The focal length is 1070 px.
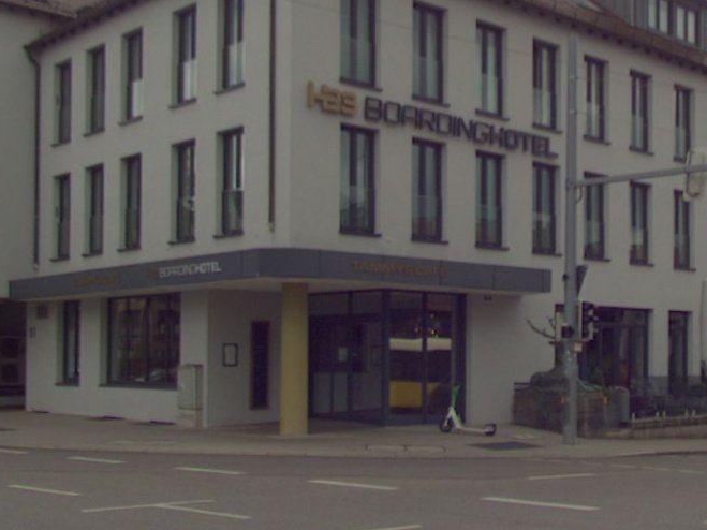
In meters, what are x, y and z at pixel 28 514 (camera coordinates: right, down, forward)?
(-3.58, 2.70, 12.19)

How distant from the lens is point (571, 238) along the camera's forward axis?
28476 mm

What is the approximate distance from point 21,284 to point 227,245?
33.0 feet

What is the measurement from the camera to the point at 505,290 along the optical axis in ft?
81.2

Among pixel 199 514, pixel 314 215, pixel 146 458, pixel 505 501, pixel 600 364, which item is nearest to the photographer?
pixel 199 514

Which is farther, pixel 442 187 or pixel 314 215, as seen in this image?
pixel 442 187

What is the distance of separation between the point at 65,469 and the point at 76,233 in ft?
42.0

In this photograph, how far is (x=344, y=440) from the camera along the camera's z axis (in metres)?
23.9

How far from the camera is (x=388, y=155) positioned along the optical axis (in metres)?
24.6

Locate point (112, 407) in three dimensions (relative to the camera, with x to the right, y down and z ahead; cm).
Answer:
(-622, 363, 2853)

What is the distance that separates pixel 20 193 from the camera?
32419 mm

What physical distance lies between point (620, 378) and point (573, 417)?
24.8 feet

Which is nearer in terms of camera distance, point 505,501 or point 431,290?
point 505,501

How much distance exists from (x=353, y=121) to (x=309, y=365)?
17.3ft

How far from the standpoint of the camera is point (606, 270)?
2947 centimetres

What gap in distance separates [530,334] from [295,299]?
726 cm

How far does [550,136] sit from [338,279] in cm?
936

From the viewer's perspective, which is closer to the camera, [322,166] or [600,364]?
[322,166]

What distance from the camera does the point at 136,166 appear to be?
28.3 meters

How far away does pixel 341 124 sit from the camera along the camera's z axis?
77.9ft

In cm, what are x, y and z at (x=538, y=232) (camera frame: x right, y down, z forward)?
(489, -84, 2800)

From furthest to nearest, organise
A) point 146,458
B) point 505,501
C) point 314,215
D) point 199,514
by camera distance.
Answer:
1. point 314,215
2. point 146,458
3. point 505,501
4. point 199,514

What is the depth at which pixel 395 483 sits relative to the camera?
51.5ft
